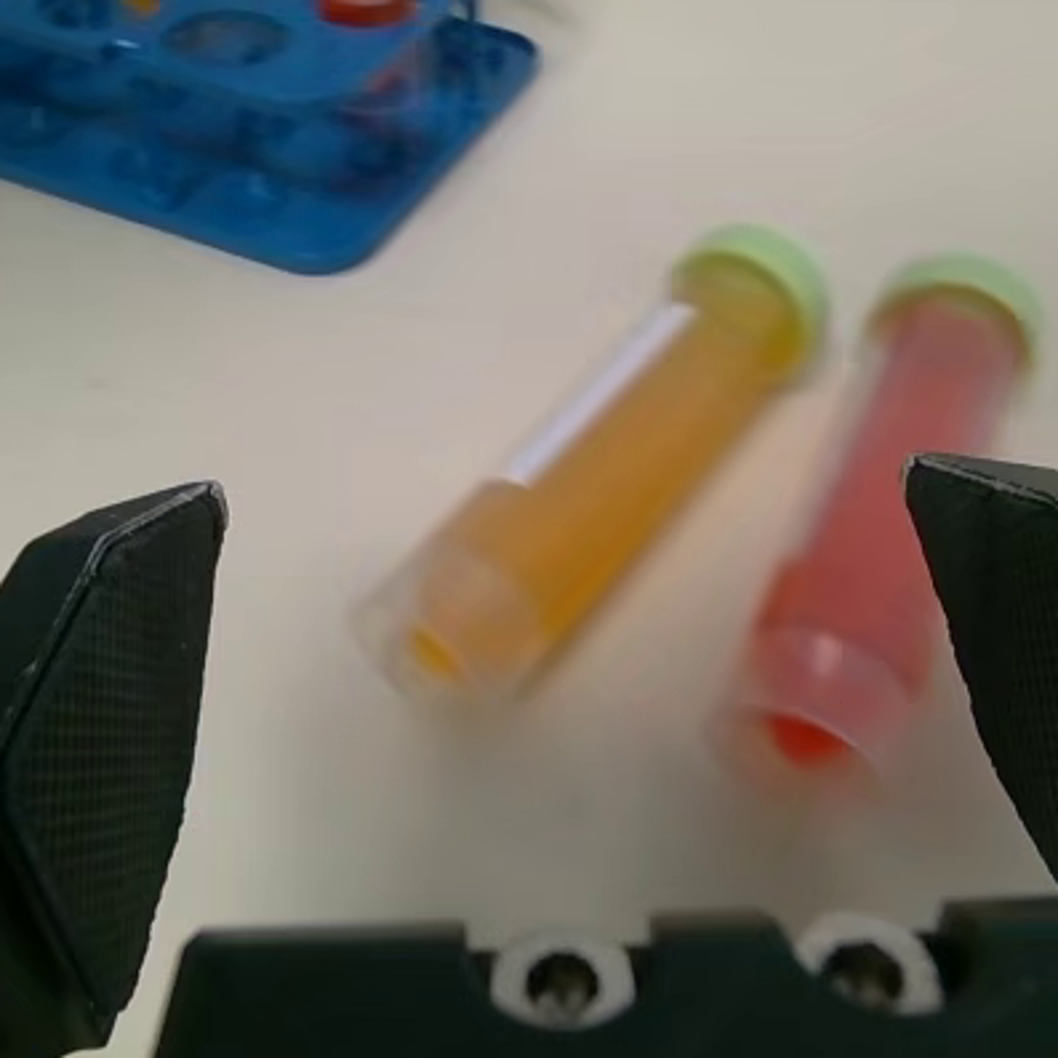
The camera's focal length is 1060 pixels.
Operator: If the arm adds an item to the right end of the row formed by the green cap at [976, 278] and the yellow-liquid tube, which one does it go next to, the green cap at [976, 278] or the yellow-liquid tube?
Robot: The green cap
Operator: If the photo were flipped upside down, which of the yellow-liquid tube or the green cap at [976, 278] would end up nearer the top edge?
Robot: The yellow-liquid tube
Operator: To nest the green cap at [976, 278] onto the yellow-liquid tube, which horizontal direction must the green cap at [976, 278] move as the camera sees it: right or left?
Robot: Left
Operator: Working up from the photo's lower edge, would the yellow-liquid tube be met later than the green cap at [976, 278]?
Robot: No
